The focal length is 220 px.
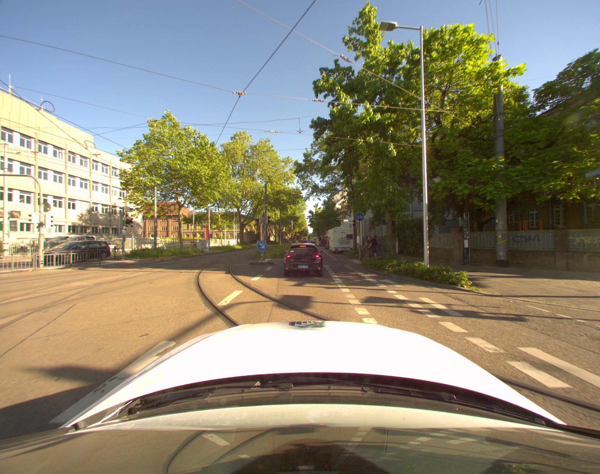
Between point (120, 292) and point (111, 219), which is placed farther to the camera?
point (111, 219)

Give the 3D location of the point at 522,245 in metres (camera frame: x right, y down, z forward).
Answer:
(10.53, 0.48, 10.81)

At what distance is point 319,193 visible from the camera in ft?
76.7

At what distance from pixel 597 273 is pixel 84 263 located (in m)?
27.6

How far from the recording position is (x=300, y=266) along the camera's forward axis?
352 inches

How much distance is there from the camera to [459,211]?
1502cm

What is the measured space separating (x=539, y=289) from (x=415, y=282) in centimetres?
338

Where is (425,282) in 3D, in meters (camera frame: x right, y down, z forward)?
(4.39, 1.66, 8.14)

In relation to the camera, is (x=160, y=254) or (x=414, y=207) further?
(x=414, y=207)

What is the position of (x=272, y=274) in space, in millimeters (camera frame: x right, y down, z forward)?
(-1462, 1765, 10296)

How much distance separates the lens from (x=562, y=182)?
31.1 feet

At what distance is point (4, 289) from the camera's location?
7681 millimetres

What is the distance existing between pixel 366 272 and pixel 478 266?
5933mm

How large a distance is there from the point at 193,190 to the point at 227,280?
915 inches

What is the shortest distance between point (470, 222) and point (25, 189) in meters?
61.5

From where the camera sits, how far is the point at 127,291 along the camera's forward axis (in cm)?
693

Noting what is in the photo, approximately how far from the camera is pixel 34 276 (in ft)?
34.4

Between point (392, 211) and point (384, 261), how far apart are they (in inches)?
99.6

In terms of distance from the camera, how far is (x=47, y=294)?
682 centimetres

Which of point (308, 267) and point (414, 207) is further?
point (414, 207)

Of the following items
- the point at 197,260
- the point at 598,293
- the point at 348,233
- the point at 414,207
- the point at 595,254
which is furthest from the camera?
the point at 414,207

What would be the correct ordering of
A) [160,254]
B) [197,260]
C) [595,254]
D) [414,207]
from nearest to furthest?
[595,254] < [197,260] < [160,254] < [414,207]

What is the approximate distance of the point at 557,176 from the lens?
9172 mm
